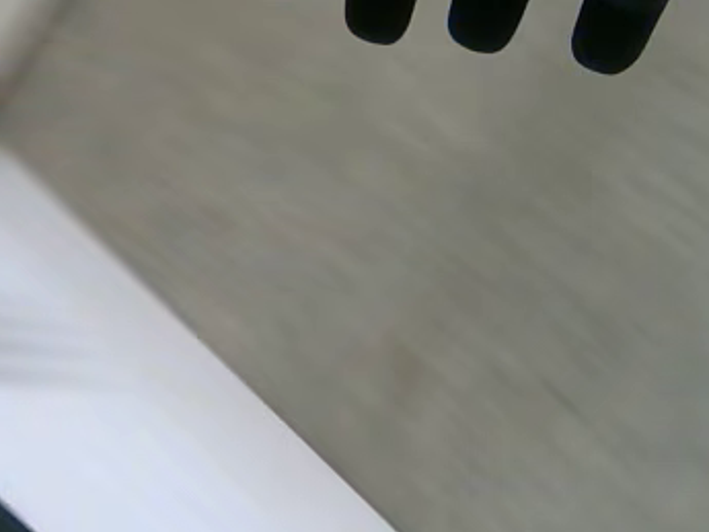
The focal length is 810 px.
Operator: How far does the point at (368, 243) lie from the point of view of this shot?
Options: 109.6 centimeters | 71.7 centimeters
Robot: 71.7 centimeters
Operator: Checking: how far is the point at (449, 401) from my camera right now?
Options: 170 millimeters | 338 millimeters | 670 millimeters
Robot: 670 millimeters
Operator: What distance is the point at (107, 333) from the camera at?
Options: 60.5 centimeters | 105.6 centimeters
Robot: 60.5 centimeters
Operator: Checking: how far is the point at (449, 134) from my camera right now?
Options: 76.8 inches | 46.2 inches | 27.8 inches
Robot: 27.8 inches
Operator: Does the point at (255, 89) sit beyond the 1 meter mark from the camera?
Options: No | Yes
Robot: No
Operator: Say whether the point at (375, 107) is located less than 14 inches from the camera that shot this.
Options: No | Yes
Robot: No
